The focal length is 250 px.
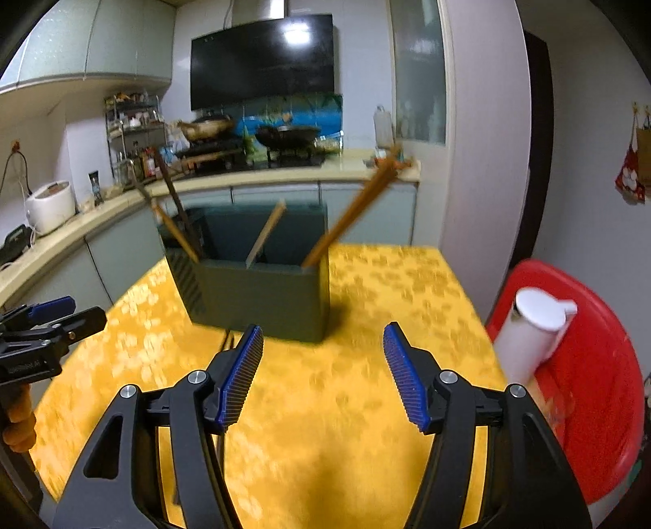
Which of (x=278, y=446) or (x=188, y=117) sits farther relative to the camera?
(x=188, y=117)

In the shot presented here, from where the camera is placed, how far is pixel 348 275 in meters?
0.45

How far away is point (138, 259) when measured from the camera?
35.53 inches

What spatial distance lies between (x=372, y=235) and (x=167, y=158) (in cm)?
129.2

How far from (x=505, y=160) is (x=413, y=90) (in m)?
0.55

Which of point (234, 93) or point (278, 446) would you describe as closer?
point (278, 446)

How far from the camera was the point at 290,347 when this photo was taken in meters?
0.31

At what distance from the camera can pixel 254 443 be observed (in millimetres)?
192

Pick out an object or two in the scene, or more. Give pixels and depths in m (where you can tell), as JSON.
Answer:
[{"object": "white lidded jug", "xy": [533, 333], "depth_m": 0.337}, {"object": "red plastic stool", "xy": [598, 386]}]

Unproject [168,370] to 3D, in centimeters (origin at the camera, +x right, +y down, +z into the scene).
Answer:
(-20.1, 13.5, 26.1)

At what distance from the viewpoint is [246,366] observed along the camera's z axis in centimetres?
9.5

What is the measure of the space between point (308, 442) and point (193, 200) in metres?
1.06

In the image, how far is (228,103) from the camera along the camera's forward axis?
1.11 metres

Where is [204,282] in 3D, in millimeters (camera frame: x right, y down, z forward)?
(-148, 19, 288)

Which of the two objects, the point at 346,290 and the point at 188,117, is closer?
the point at 346,290

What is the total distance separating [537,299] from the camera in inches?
14.94

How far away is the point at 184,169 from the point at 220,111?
1.388 ft

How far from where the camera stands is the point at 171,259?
0.927 feet
